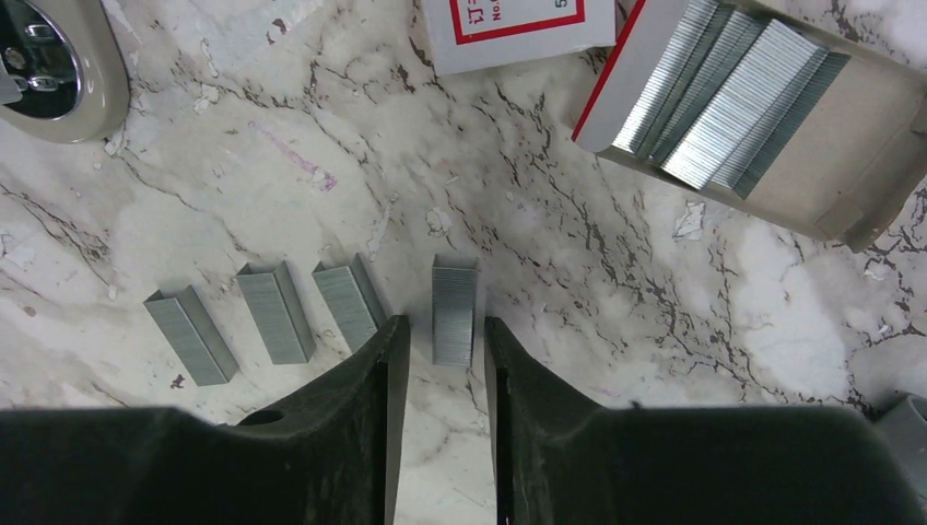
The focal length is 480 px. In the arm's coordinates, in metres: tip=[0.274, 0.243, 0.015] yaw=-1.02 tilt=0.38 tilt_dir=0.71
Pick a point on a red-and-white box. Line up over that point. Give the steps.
Red-and-white box: pixel (488, 33)
Going straight down, the gripper lands at: (449, 325)
Offset right in the picture ≈ 0.011 m
Offset up in the picture ≈ 0.083 m
Picture right, in the arm's axes = (cos(yaw), sin(yaw)) = (cos(-1.02), sin(-1.02)) = (0.523, -0.852)
Picture up, in the arm's axes = (-sin(yaw), cos(yaw)) = (0.852, 0.523)
Move = offset right × picture right + offset up × picture up = 0.011 × (0.523, -0.852) + 0.083 × (0.852, 0.523) = (0.076, 0.034) m
New position = tip + move = (0.274, 0.243) + (0.076, 0.034) = (0.350, 0.277) m
Length of the move = √(0.076² + 0.034²) = 0.083 m
Lined up already (within 0.02 m)? 0.083 ≥ 0.02, so no
